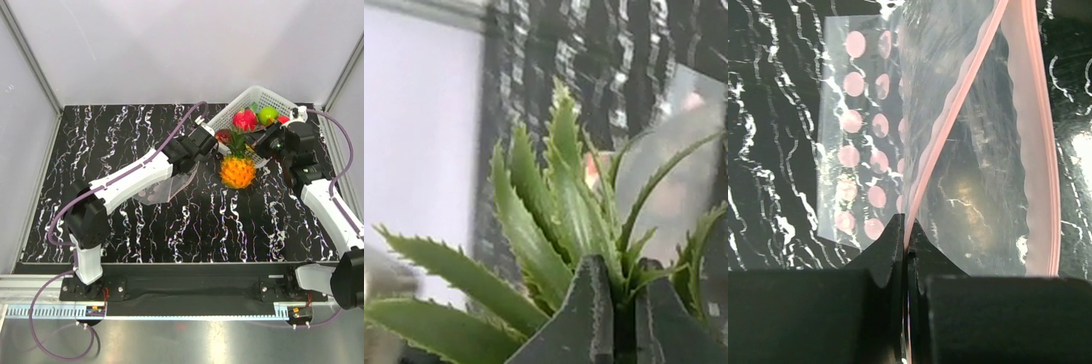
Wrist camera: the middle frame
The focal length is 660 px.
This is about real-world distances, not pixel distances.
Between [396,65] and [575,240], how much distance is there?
81.1 cm

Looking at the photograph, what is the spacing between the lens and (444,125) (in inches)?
36.96

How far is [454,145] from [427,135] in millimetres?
39

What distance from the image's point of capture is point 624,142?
0.605m

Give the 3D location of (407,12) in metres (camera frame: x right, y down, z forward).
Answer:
(-0.185, -0.230, 0.928)

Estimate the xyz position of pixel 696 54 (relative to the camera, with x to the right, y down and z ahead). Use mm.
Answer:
(123, -104, 529)

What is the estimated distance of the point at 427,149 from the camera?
36.41 inches

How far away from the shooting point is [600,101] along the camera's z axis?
0.649 meters

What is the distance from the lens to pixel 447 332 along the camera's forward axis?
152mm

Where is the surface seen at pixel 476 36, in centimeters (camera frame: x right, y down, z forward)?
(-9.6, -20.6, 95.5)

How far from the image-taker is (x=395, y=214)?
89.4cm

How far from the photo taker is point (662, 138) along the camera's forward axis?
21.82 inches

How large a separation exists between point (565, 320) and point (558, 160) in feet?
0.208

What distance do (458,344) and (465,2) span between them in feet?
2.819

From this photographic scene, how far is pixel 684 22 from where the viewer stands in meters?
0.547

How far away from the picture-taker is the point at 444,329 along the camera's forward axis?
152mm
